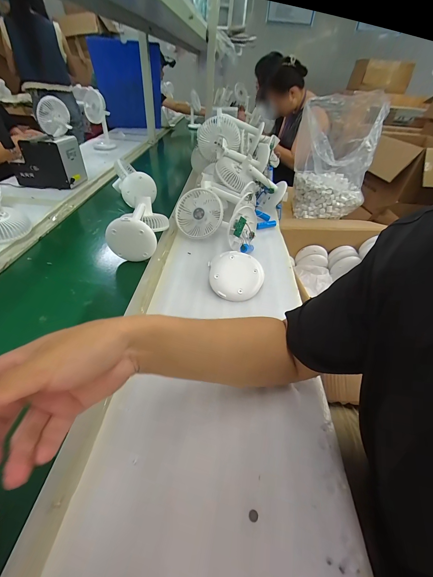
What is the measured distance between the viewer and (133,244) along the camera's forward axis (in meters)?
0.558

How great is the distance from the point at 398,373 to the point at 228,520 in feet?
0.743

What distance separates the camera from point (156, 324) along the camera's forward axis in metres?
0.245

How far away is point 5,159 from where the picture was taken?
815 mm

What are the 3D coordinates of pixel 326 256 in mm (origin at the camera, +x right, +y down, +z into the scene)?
(389, -114, 874)

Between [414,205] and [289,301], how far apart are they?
131.6 centimetres

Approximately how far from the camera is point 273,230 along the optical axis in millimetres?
746

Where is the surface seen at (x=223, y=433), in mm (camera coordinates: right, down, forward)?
(9, 180, 310)

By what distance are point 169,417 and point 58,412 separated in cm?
14.1

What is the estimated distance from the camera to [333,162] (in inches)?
32.09

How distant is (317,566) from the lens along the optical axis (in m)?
0.242

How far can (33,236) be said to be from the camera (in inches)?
24.97

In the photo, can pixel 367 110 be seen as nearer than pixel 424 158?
Yes

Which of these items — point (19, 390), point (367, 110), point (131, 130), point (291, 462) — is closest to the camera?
point (19, 390)

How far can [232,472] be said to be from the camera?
0.284 metres

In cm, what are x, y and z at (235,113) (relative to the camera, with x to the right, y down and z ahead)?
(13.2, -122.1, 171.3)

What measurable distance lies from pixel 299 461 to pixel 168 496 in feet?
0.507

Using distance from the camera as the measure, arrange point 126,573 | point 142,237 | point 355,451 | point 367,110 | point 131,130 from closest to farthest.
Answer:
point 126,573 < point 355,451 < point 142,237 < point 367,110 < point 131,130

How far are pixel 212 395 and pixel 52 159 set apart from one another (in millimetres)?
900

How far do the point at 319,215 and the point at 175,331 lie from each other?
905 millimetres

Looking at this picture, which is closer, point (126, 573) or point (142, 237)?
point (126, 573)

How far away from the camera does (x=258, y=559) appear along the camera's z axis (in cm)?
24.0
